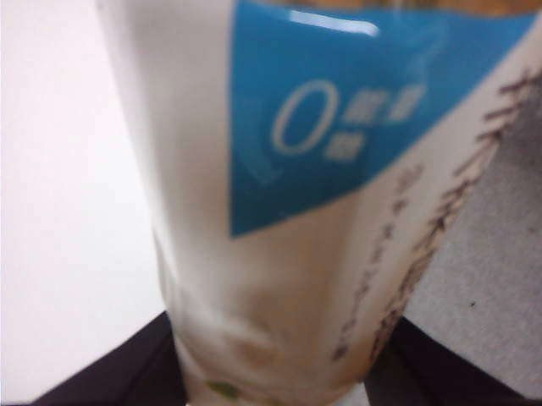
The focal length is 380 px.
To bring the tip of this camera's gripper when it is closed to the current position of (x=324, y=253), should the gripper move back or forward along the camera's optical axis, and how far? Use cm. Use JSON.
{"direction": "back", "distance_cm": 2.9}

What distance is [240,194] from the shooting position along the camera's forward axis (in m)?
0.18

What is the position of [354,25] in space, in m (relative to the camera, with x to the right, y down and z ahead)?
(0.029, -0.068, 0.147)

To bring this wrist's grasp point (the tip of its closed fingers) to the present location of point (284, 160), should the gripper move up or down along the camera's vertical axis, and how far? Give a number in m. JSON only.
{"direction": "up", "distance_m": 0.048}

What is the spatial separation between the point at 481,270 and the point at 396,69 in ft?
0.62

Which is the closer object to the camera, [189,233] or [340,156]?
[340,156]

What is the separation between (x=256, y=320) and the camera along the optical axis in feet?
0.23

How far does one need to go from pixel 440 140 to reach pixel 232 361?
11.4 centimetres

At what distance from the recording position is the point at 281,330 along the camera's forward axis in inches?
2.68

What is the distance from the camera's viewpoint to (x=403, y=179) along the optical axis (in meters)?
0.15

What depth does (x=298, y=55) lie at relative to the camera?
147 mm

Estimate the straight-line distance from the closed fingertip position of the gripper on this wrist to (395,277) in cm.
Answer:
5.8

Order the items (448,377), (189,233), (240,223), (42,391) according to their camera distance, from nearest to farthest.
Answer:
1. (448,377)
2. (240,223)
3. (189,233)
4. (42,391)

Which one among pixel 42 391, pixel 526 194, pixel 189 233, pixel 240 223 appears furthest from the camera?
pixel 42 391

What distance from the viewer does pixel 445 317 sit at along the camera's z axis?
0.986 ft

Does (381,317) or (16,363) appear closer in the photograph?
(381,317)

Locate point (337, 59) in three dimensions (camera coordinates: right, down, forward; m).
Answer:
(0.022, -0.053, 0.142)

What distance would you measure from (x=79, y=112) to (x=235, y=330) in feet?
1.31

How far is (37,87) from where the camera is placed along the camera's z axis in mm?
409

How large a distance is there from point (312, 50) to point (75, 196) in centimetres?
34.2

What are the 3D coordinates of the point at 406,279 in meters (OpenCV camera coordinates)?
(0.062, 0.037, 0.185)

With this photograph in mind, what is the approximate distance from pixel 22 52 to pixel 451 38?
1.476 ft

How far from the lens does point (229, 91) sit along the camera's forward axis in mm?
159

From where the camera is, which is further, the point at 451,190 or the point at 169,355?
the point at 451,190

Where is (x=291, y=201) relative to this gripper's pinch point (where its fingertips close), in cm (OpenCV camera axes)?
(0.5, -3.0, 2.9)

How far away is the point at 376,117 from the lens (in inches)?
5.63

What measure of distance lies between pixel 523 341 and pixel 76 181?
0.41 meters
